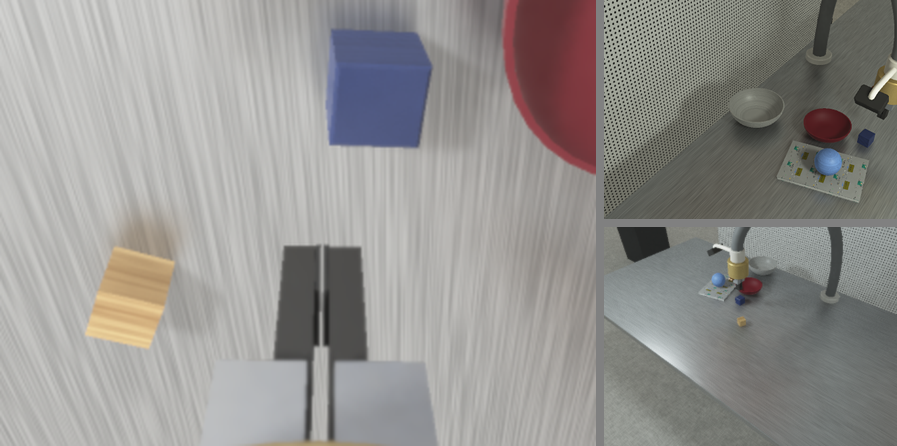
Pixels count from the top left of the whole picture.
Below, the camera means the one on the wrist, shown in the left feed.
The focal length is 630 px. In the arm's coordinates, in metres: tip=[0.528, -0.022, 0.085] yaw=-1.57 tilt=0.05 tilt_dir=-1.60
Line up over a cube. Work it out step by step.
Cube: pixel (377, 88)
Going straight down, the gripper lands at: (313, 104)
Gap right in the picture: about 0.021 m
Gap up in the picture: about 0.024 m
Picture right, in the arm's axes = (cos(yaw), sin(yaw)) = (cos(-1.57), sin(-1.57)) = (0.001, -1.000)
Picture up, in the arm's axes = (-sin(yaw), cos(yaw)) = (1.000, 0.001)
Move = gap right * picture right + gap up * picture up = 0.021 * (0.001, -1.000) + 0.024 * (1.000, 0.001) = (0.024, -0.021) m
Goal = tip + move = (0.528, -0.022) + (0.024, -0.021) = (0.552, -0.043) m
Length of the move = sqrt(0.024^2 + (-0.021)^2) = 0.032 m
Lined up before moving (within 0.02 m)? 0.032 >= 0.02, so no
